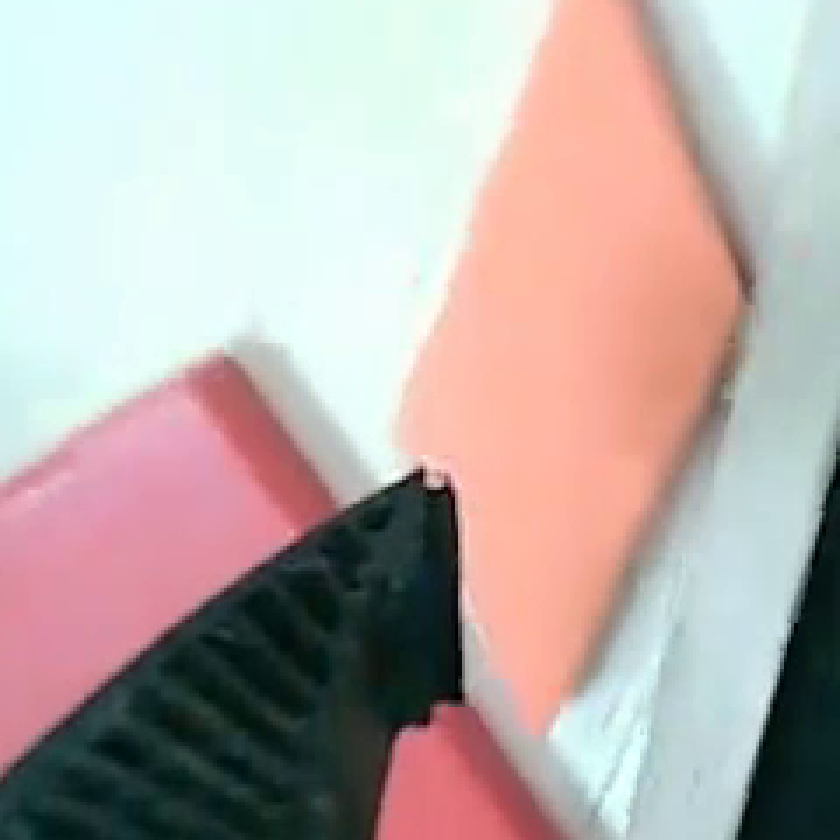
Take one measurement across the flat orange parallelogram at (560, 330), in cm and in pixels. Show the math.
Physical size: about 2.8 cm
Edge pixels: (445, 286), (719, 391)
Size in the image = sqrt((719 - 445)^2 + (391 - 286)^2) = 293 px
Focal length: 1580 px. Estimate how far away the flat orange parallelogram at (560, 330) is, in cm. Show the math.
Depth = focal length * physical size / size in the image = 1580 * 2.8 / 293 = 15.1 cm
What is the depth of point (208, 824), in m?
0.092
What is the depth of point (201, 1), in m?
0.146
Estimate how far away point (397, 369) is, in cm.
15.2
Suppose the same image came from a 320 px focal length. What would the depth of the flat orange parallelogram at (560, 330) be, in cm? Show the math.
Depth = focal length * physical size / size in the image = 320 * 2.8 / 293 = 3.1 cm
